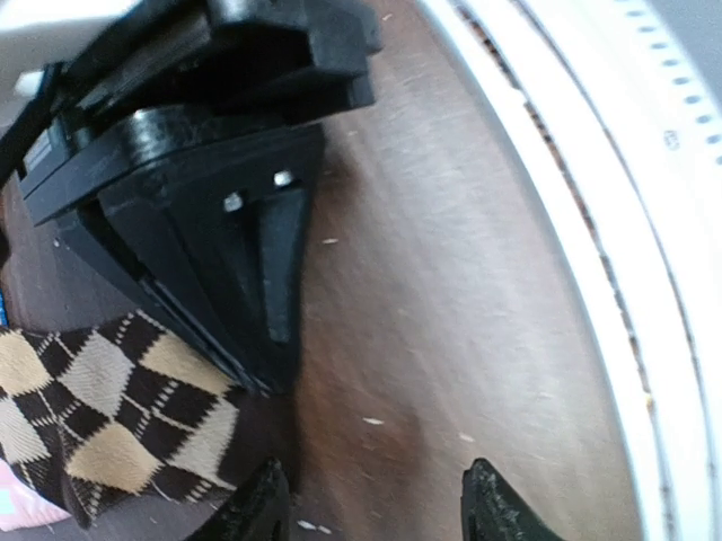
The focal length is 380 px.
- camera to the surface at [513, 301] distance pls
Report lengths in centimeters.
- Approximately 12.7 centimeters.
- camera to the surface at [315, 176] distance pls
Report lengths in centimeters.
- Approximately 10.5 centimeters.
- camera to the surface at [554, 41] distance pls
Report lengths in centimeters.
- Approximately 13.4 centimeters.
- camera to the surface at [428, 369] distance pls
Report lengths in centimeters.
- Approximately 12.6 centimeters.
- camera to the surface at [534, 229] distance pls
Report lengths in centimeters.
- Approximately 12.9 centimeters.
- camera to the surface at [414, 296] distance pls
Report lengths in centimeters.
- Approximately 12.9 centimeters.
